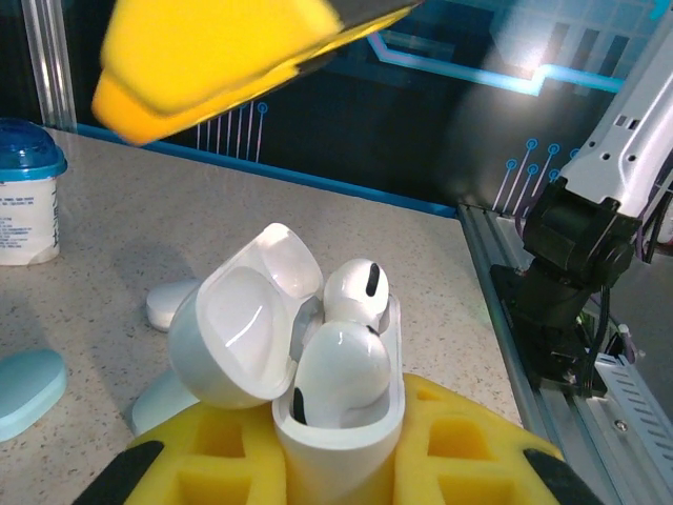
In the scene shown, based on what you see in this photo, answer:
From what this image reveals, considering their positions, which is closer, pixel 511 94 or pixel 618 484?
pixel 618 484

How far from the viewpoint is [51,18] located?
0.645 metres

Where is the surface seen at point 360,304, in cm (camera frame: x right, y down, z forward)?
(0.5, 1.1, 8.6)

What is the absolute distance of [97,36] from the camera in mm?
665

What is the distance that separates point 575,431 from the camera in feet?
1.058

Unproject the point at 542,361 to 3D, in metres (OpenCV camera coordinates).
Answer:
(0.190, 0.101, 0.376)

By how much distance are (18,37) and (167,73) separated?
793 mm

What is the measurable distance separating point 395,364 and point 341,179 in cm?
67.4

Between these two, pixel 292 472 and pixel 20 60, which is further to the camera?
pixel 20 60

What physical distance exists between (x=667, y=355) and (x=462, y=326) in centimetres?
24.2

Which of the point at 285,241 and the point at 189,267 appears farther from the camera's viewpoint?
the point at 189,267

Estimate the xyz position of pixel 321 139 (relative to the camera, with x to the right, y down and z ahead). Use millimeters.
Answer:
(-26, -192, 700)

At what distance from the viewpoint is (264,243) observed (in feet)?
0.294

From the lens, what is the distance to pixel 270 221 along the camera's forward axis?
0.533 m

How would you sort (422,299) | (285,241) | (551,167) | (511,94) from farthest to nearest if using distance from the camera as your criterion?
1. (551,167)
2. (511,94)
3. (422,299)
4. (285,241)

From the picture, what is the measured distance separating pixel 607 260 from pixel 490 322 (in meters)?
0.127

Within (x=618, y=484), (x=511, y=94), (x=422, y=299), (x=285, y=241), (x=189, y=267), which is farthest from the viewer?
(x=511, y=94)

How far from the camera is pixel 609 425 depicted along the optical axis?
1.096 feet

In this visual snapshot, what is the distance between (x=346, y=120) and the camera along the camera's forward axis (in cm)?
67.9

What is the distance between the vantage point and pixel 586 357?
387 mm

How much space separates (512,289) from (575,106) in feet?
1.131

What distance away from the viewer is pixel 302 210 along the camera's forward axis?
1.901 feet

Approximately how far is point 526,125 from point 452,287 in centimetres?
33.9
